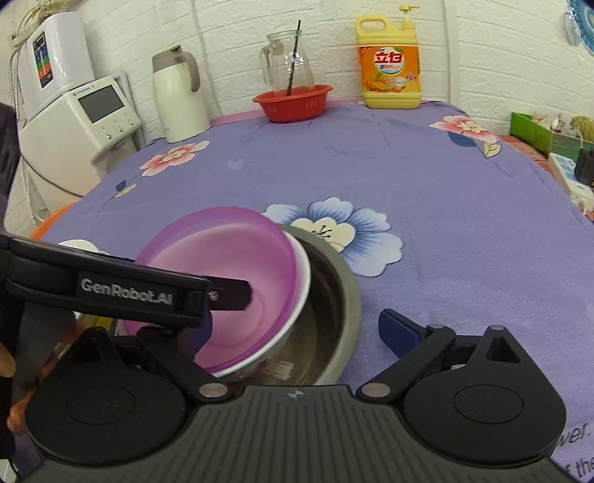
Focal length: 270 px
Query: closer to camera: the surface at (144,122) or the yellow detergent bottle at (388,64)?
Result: the yellow detergent bottle at (388,64)
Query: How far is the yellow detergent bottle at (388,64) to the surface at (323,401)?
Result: 26 inches
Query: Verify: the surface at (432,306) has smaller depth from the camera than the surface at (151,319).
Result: no
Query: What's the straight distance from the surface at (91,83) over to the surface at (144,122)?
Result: 10 inches
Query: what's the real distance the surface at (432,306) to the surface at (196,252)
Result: 6 inches
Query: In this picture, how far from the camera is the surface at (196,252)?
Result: 6 inches
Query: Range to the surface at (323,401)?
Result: 2 inches
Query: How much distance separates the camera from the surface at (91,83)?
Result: 22 inches
